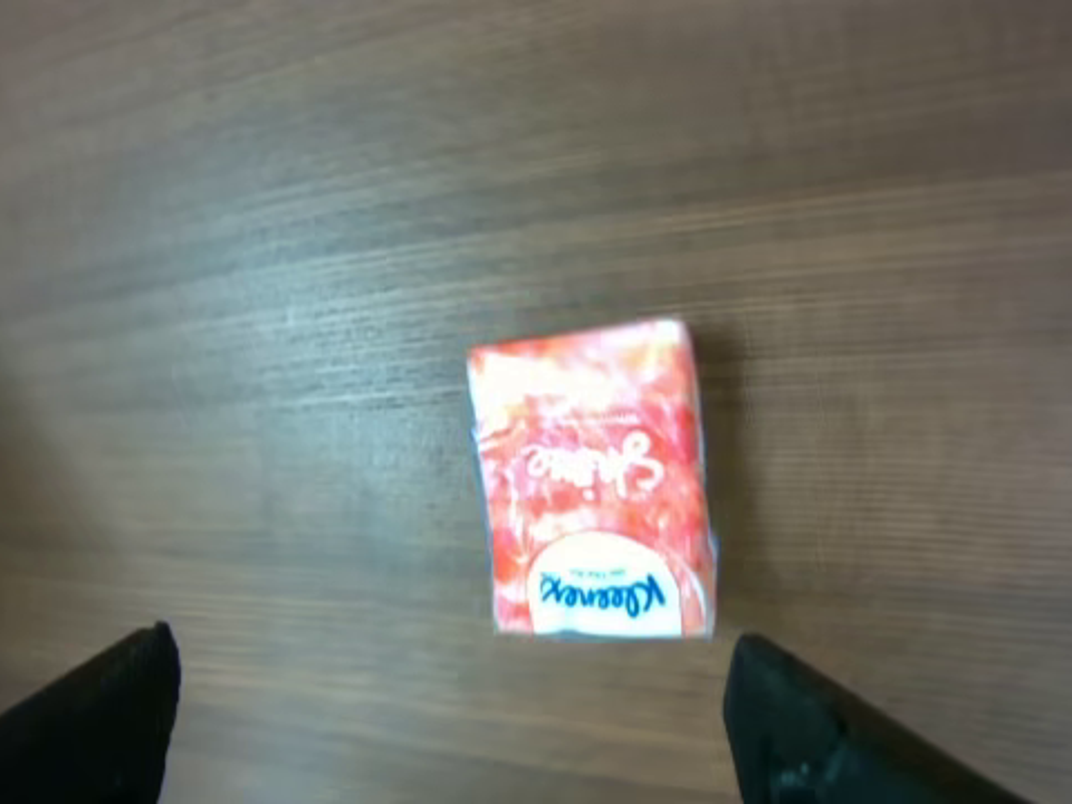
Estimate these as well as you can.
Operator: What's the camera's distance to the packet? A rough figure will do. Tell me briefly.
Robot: That's 17 cm.
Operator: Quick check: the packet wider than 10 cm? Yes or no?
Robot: No
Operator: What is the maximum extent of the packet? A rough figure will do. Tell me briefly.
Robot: I'd say 7 cm.
